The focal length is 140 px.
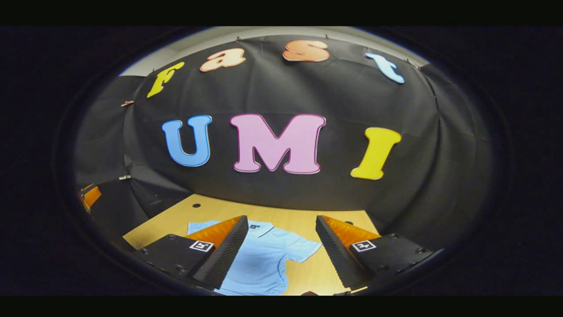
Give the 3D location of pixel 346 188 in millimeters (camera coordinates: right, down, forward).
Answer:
(327, 151, 652)

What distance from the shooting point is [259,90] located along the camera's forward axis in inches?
19.95

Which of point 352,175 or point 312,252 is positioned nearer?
point 312,252

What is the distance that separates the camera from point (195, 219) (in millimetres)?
627

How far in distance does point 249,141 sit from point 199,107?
1.074 ft

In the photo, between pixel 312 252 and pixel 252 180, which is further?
pixel 252 180

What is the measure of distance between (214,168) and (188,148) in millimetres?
190

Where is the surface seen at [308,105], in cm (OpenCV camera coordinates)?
(10.4, -25.5, 51.7)

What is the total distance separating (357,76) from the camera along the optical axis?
0.435m

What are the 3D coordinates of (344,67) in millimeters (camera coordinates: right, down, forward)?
(267, -458, 428)

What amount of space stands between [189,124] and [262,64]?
0.468 meters

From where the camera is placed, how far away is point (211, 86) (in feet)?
1.657

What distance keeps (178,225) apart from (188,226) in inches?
2.54

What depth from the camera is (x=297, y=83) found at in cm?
48.8

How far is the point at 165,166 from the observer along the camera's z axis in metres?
0.579

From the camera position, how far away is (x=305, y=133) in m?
0.554

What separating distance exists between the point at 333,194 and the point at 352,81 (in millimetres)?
620

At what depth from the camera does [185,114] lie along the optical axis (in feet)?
1.840

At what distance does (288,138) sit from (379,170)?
491 millimetres

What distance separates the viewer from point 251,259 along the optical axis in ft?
1.379
